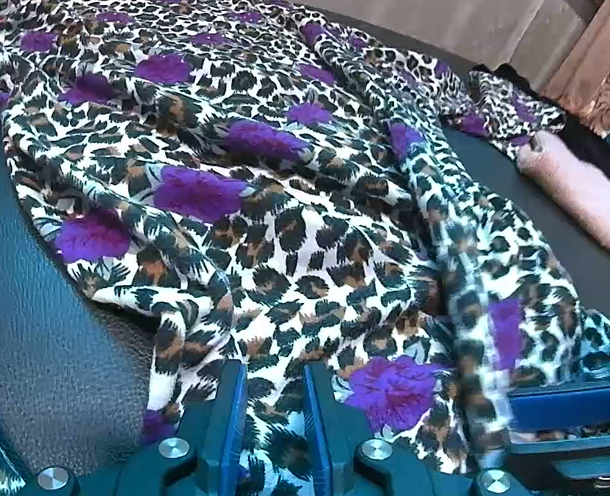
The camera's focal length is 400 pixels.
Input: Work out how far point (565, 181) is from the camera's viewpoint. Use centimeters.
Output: 36.3 cm
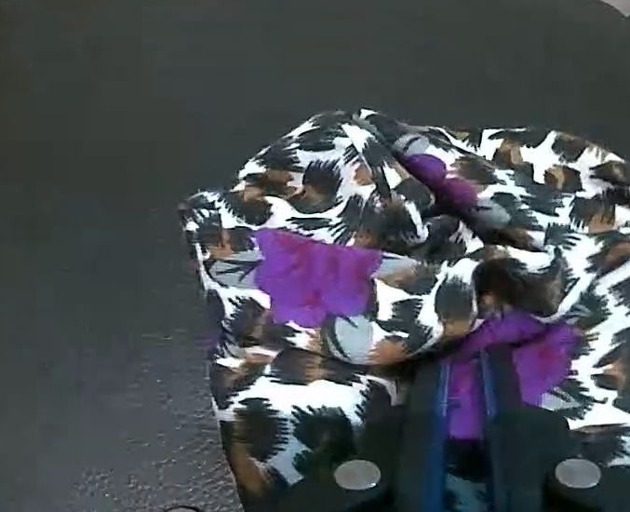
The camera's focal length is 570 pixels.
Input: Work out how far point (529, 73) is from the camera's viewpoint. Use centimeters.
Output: 22.8 cm
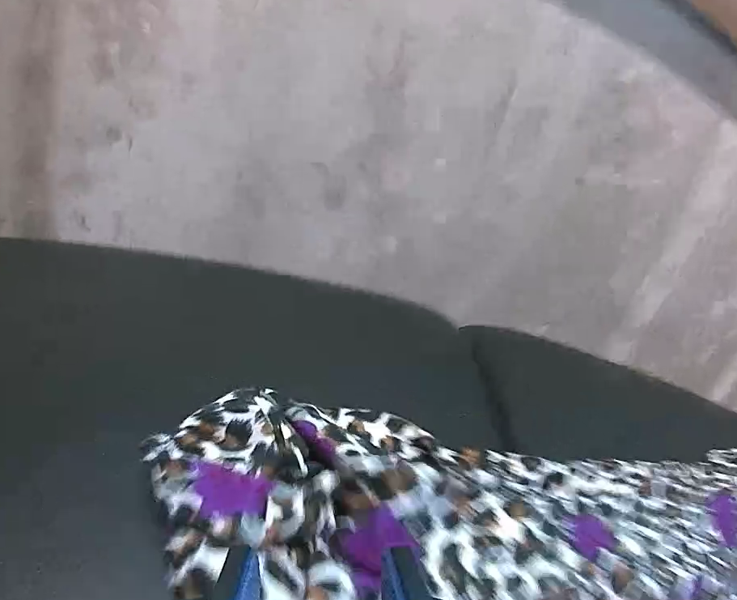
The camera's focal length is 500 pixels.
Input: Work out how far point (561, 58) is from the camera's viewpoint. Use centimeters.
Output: 29.6 cm
